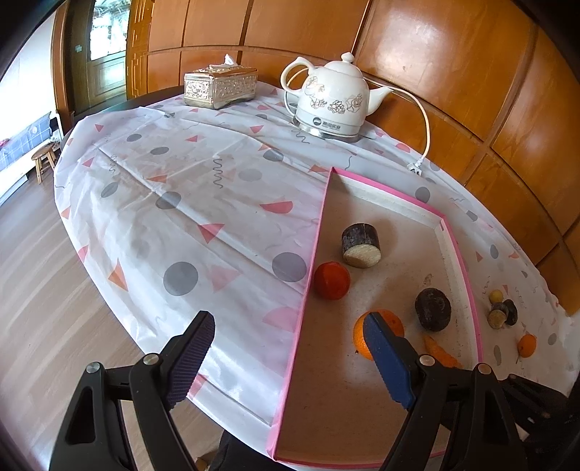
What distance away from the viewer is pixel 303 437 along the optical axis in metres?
0.109

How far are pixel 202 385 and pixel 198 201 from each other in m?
0.179

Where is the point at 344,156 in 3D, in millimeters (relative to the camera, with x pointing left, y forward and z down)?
(-90, 329, -155)

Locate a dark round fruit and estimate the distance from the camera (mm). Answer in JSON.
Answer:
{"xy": [432, 309], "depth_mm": 166}

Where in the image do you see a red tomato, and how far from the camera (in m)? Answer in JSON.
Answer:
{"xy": [331, 280], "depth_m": 0.165}

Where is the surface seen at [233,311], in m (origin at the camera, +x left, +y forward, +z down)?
(0.040, 0.158, 0.044)

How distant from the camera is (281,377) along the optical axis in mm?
136

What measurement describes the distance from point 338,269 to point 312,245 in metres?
0.051

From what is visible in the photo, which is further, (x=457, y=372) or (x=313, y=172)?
(x=313, y=172)

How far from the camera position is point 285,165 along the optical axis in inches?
11.75

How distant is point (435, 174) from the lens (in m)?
0.417

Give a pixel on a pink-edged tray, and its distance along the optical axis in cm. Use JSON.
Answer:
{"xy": [386, 287], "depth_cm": 19.8}

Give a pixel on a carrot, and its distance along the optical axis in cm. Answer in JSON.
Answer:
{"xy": [440, 353], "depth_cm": 15.0}

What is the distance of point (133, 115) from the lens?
0.365 metres

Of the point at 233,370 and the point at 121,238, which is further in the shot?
the point at 121,238

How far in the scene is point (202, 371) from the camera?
14.0cm

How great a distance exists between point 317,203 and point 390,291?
13.0 centimetres

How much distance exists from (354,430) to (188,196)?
0.872 ft

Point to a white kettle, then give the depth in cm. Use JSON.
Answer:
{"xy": [335, 98], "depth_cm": 33.6}

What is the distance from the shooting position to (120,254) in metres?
0.172

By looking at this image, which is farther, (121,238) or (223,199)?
(223,199)

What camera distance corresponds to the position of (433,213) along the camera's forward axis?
26.7 cm

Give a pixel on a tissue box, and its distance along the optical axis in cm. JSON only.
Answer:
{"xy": [220, 87], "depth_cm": 38.8}
